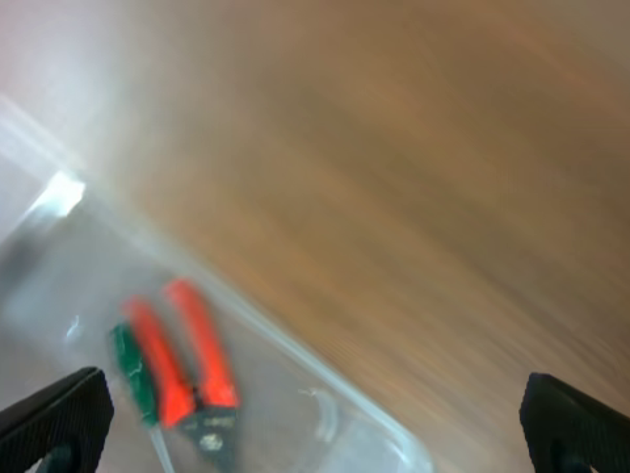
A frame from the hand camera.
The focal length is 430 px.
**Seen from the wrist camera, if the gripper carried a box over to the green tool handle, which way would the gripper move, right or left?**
left

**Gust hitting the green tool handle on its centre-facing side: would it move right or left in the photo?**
left

